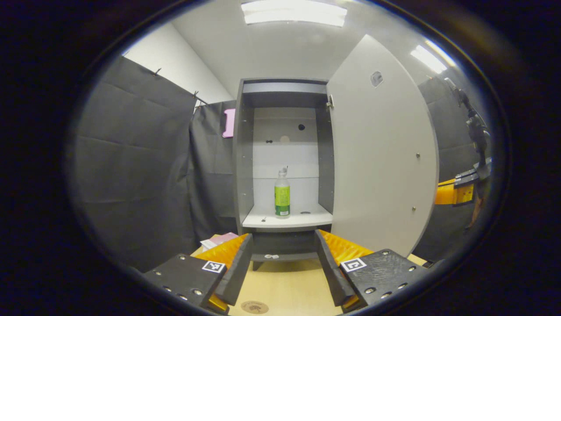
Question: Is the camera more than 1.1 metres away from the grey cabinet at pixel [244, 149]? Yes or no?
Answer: No.

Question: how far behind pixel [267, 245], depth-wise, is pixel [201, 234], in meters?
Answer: 0.528 metres.

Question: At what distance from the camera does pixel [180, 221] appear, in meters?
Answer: 0.851 metres.

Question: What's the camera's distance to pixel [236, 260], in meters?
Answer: 0.082 metres.

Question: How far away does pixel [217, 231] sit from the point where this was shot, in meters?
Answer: 1.084 metres.

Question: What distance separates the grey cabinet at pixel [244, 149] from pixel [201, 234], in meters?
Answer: 1.100 metres.

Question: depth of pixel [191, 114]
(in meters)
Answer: 1.147 metres.

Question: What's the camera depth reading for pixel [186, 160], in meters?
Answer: 1.039 metres.

